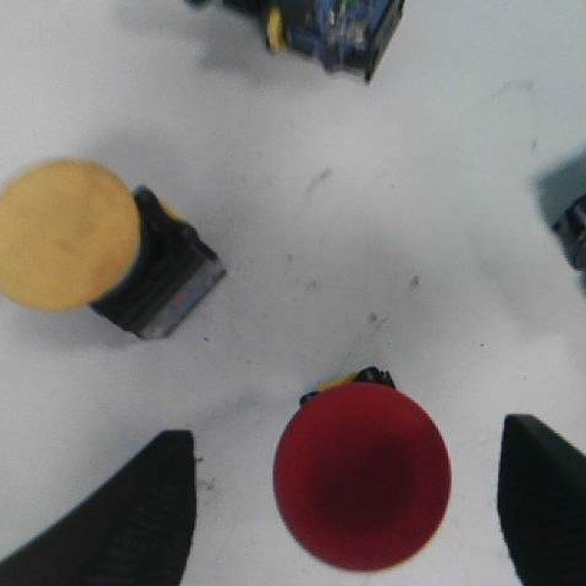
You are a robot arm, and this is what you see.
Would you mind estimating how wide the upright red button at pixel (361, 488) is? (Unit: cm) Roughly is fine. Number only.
4
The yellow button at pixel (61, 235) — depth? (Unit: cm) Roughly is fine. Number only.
14
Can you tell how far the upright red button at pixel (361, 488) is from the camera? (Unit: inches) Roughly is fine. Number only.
5
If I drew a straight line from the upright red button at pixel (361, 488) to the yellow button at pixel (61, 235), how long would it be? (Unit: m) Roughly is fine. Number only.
0.09
